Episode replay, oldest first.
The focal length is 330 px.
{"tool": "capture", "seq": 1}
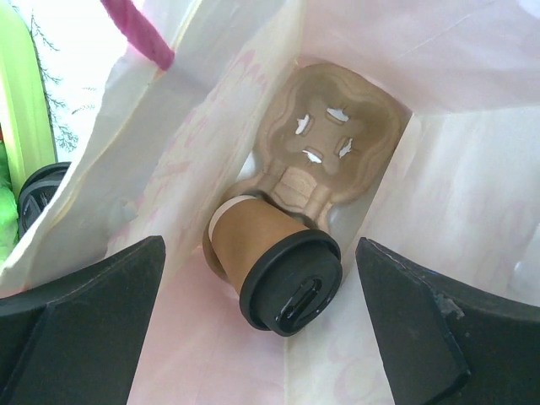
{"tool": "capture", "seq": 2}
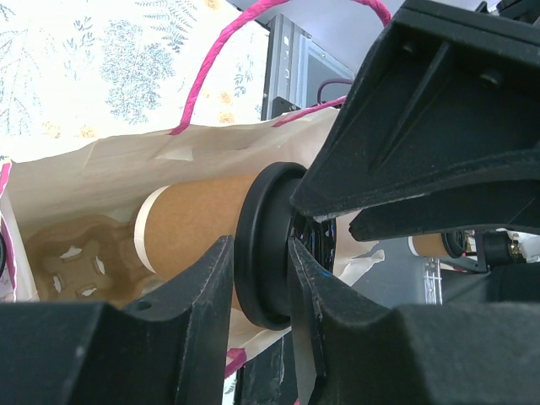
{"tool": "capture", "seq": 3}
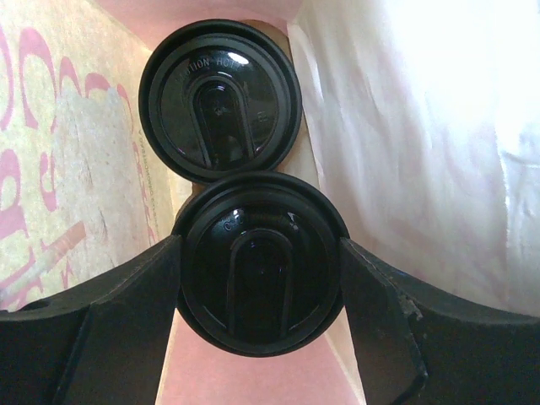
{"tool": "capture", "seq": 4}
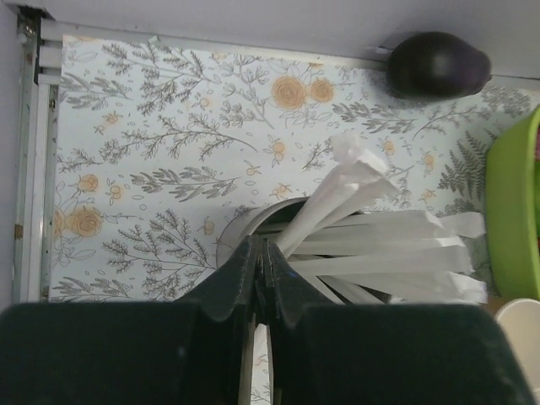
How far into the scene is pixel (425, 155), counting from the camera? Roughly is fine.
Approx. 41 cm
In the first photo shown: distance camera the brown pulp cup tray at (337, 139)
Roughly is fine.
Approx. 28 cm
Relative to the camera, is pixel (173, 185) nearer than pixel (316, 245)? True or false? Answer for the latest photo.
False
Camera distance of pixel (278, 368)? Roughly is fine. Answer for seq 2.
Approx. 48 cm
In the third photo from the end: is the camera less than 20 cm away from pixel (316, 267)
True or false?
True
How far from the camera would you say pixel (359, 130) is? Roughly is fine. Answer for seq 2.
Approx. 13 cm
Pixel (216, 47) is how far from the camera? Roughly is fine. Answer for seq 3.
Approx. 17 cm
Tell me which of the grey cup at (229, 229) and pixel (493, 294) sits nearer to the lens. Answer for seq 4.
The grey cup at (229, 229)
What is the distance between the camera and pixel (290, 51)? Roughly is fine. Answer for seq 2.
Approx. 66 cm
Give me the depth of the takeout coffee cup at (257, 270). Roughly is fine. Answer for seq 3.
Approx. 14 cm
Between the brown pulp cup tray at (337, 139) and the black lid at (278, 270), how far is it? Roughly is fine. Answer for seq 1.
Approx. 13 cm
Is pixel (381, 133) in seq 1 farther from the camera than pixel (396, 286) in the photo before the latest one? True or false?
True
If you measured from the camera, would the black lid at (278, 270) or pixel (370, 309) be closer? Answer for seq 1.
Pixel (370, 309)
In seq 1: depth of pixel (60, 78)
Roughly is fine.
Approx. 34 cm
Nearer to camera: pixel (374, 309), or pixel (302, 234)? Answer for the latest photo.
Pixel (374, 309)
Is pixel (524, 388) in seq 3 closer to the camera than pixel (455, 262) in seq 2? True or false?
True
